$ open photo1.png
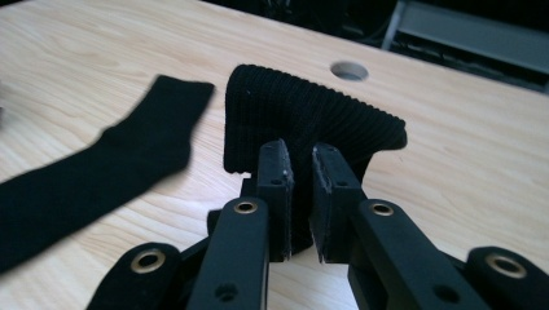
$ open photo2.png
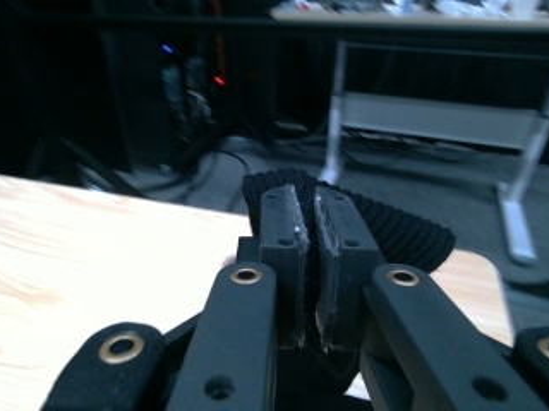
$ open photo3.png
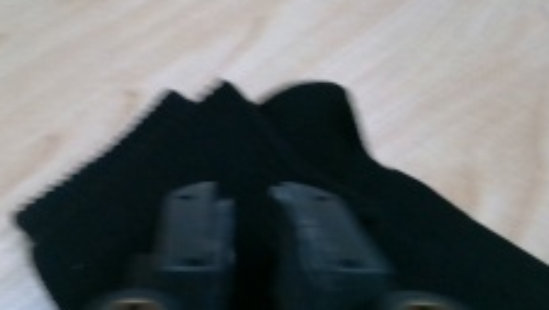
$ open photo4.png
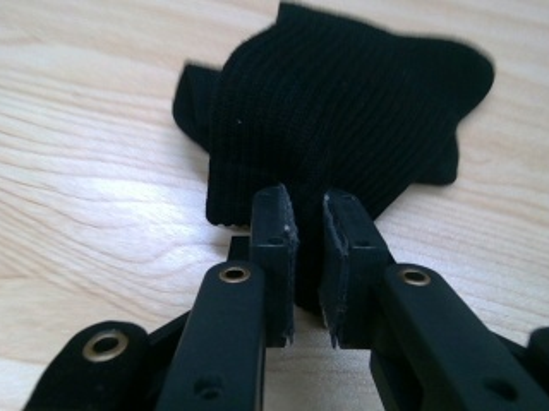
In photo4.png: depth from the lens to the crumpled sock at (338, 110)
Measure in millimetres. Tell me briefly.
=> Its depth is about 112 millimetres.
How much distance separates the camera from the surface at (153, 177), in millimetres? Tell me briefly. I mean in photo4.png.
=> About 131 millimetres.
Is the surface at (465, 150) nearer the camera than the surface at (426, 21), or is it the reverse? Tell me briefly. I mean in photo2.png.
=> Should be the surface at (426, 21).
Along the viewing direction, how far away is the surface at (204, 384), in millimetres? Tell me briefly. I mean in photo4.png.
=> About 49 millimetres.
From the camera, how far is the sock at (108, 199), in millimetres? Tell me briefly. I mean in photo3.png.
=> Around 142 millimetres.
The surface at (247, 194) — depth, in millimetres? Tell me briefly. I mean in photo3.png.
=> Approximately 146 millimetres.
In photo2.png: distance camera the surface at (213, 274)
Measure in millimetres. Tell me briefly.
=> Its depth is about 386 millimetres.
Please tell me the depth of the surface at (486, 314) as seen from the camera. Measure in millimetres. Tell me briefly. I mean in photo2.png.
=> Roughly 335 millimetres from the viewpoint.
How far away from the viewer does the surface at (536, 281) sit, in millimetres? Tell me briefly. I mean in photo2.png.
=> Somewhere near 1190 millimetres.
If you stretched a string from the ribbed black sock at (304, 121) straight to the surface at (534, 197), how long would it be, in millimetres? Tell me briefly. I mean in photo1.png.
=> About 251 millimetres, straight-line.
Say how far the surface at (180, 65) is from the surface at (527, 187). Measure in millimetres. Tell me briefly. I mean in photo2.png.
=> About 1655 millimetres, straight-line.
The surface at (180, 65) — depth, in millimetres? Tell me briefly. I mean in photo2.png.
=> Somewhere near 1740 millimetres.
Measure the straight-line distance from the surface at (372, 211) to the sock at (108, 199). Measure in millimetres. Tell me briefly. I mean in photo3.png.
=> Just about 77 millimetres.
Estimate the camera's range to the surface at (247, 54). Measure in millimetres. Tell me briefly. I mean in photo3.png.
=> Somewhere near 208 millimetres.
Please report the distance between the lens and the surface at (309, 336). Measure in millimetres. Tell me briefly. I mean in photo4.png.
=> Around 107 millimetres.
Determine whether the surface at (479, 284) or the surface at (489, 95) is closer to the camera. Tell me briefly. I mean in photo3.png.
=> That would be the surface at (479, 284).
